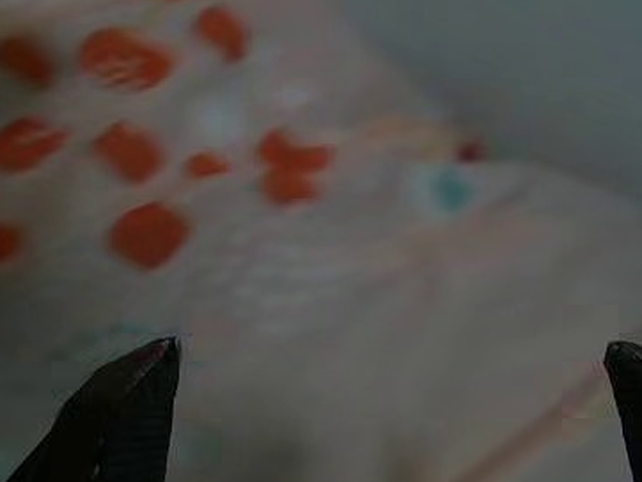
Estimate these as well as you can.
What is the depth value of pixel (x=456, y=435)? About 29.9 centimeters.
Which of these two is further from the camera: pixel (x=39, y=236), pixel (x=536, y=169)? Pixel (x=536, y=169).
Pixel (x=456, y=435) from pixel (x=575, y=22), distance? About 24.3 centimeters.
